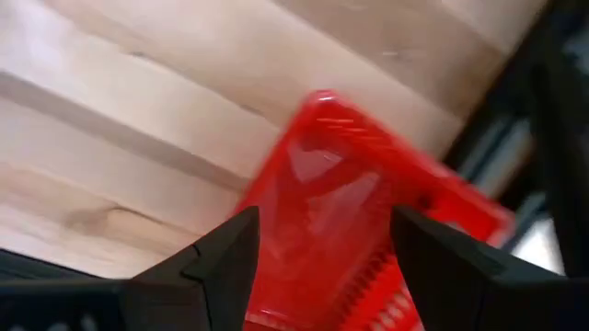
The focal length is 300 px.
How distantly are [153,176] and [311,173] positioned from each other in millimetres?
88

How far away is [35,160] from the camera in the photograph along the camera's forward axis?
152mm

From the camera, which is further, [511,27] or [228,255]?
[511,27]

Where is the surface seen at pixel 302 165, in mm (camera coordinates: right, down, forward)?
(1, -1, 170)

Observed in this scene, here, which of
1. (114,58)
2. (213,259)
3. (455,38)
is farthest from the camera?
(455,38)

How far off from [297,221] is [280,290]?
4.7cm

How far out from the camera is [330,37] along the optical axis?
155 mm

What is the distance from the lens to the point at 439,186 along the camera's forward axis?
6.66 inches

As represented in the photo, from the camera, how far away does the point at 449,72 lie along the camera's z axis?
6.74 inches

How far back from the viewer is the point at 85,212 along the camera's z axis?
0.165 m

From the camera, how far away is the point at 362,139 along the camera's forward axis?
0.164 meters

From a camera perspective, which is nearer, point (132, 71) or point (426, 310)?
point (426, 310)

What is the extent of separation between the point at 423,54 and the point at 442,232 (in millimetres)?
120

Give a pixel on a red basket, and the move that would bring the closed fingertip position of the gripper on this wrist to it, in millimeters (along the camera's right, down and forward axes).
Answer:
(340,221), offset (14, 15, 75)

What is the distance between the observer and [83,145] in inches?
6.04

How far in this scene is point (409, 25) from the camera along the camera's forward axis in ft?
0.522

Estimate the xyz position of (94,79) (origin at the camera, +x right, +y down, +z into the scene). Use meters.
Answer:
(-0.100, -0.042, 0.144)

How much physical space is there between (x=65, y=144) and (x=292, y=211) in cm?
12.4
